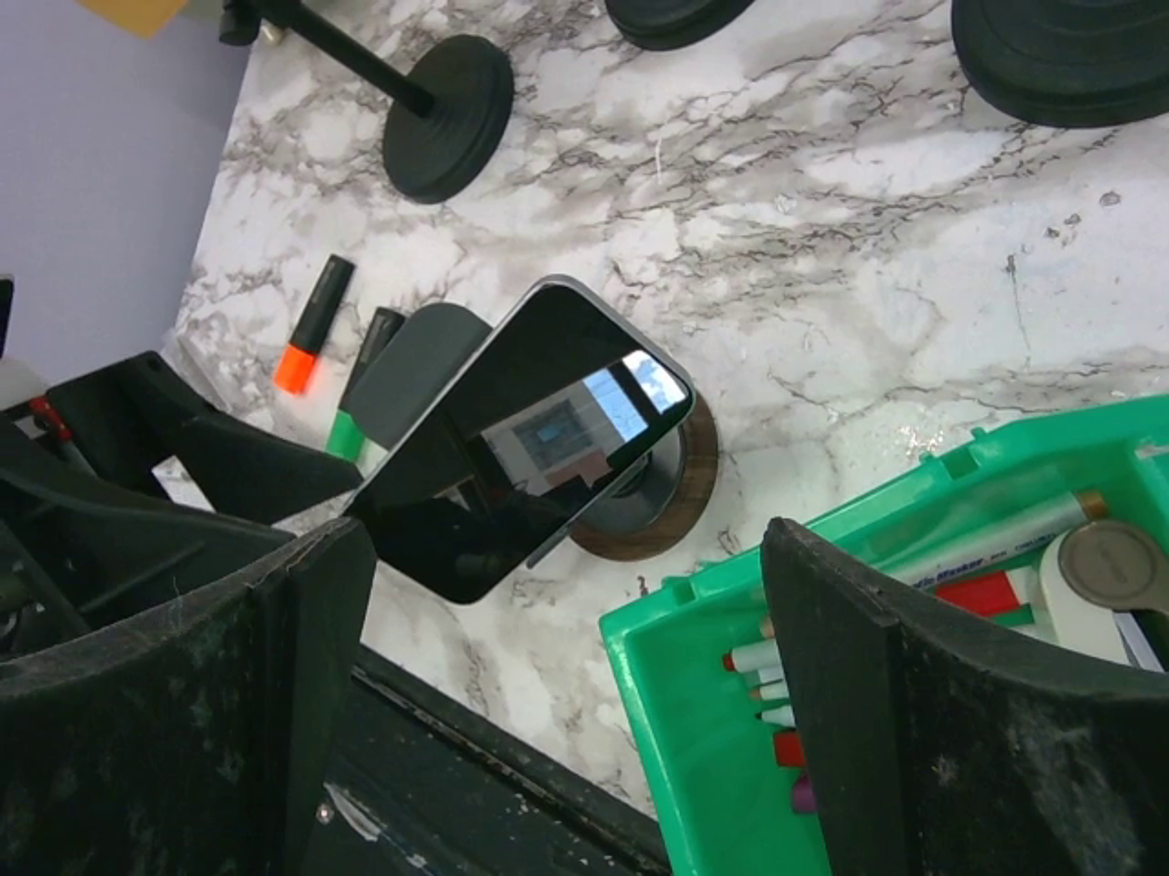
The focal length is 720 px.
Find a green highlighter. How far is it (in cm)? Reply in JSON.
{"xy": [338, 438], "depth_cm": 46.7}
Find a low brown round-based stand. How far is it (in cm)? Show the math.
Location: (663, 497)
Edge pixels: (601, 557), (716, 440)
Size in pixels = √((716 − 601)² + (557 − 440)²) = 164 px
Real size ≈ 7.7 cm
Depth = focal length × real size / size in pixels = 720 × 7.7 / 164 = 33.8 cm
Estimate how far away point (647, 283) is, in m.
0.357
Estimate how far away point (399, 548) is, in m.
0.290
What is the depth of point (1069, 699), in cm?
5.5
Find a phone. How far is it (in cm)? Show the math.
Location: (567, 396)
Edge pixels: (445, 386), (583, 510)
Size in pixels = √((583 − 445)² + (510 − 386)²) = 186 px
Real size ≈ 7.2 cm
Depth = focal length × real size / size in pixels = 720 × 7.2 / 186 = 27.9 cm
